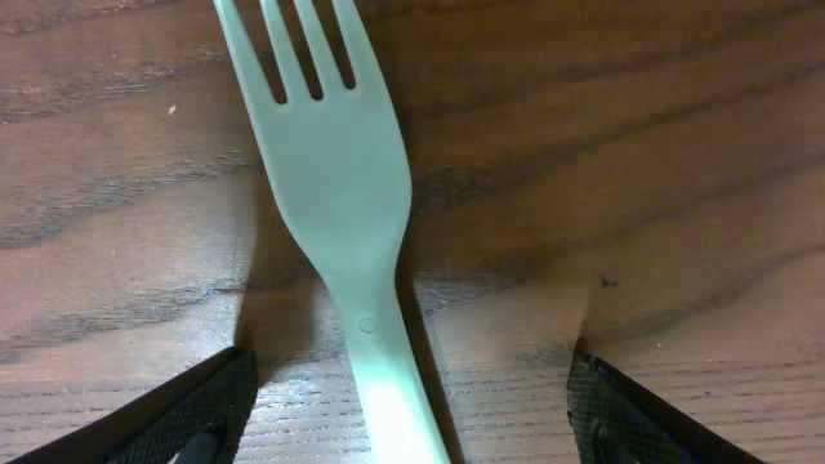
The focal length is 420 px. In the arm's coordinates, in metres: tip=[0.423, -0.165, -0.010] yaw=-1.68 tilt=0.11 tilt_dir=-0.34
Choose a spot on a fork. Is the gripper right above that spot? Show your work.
Fork: pixel (330, 143)
Going straight down, the gripper lands at: (407, 383)
Error right in the image ≈ -0.015 m
Error up in the image ≈ 0.054 m
Image right, in the arm's axes = (cos(yaw), sin(yaw)) = (cos(-1.68), sin(-1.68)) = (-0.109, -0.994)
Image up, in the arm's axes = (-sin(yaw), cos(yaw)) = (0.994, -0.109)
Move = error right × image right + error up × image up = -0.015 × (-0.109, -0.994) + 0.054 × (0.994, -0.109) = (0.055, 0.009) m
Target = tip + move = (0.423, -0.165) + (0.055, 0.009) = (0.478, -0.156) m
Distance to move = √(0.055² + 0.009²) = 0.056 m
Lined up (within 0.02 m)? 0.056 ≥ 0.02, so no
